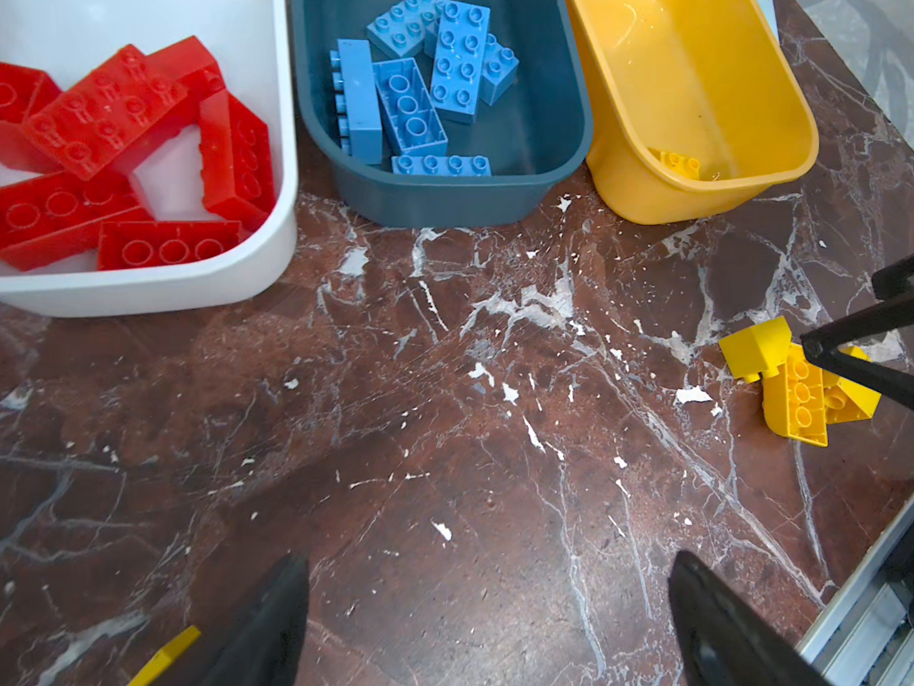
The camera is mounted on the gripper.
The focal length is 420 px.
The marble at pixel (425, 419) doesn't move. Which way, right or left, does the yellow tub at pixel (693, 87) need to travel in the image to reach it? left
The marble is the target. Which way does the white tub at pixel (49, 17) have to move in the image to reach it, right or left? right
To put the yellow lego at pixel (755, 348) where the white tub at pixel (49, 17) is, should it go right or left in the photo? left
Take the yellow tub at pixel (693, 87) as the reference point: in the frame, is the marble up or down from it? down
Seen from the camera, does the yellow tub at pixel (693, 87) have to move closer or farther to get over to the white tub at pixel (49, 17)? closer
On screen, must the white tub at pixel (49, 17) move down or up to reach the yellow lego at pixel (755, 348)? down
